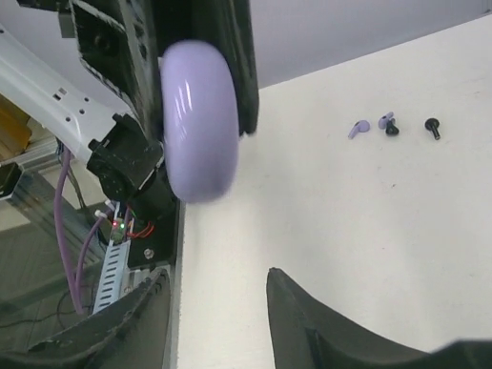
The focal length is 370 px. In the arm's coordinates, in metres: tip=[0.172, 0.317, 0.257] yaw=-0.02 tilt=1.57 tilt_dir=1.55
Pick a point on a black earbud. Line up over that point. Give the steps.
Black earbud: at (432, 124)
Where the gripper would land: (219, 275)
Gap right in the image ≈ 0.199 m
Gap up in the image ≈ 0.317 m
Image right, in the arm's axes = (cos(yaw), sin(yaw)) = (cos(-0.02), sin(-0.02)) = (1.000, -0.020)
Image up, in the arm's axes = (-sin(yaw), cos(yaw)) = (0.020, 1.000)
Move = gap right * image right + gap up * image up = 0.199 * (1.000, -0.020) + 0.317 * (0.020, 1.000) = (0.205, 0.313) m
Goal = tip + move = (0.172, 0.317) + (0.205, 0.313) = (0.377, 0.630) m
Length of the move = sqrt(0.205^2 + 0.313^2) = 0.374 m
Lined up before moving (within 0.02 m)? 0.374 >= 0.02, so no
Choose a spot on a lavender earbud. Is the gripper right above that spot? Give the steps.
Lavender earbud: at (359, 128)
Where the gripper would land: (219, 275)
Gap right in the image ≈ 0.118 m
Gap up in the image ≈ 0.350 m
Image right, in the arm's axes = (cos(yaw), sin(yaw)) = (cos(-0.02), sin(-0.02)) = (1.000, -0.020)
Image up, in the arm's axes = (-sin(yaw), cos(yaw)) = (0.020, 1.000)
Move = gap right * image right + gap up * image up = 0.118 * (1.000, -0.020) + 0.350 * (0.020, 1.000) = (0.125, 0.348) m
Goal = tip + move = (0.172, 0.317) + (0.125, 0.348) = (0.297, 0.665) m
Length of the move = sqrt(0.125^2 + 0.348^2) = 0.370 m
Lined up (within 0.02 m)? 0.370 >= 0.02, so no
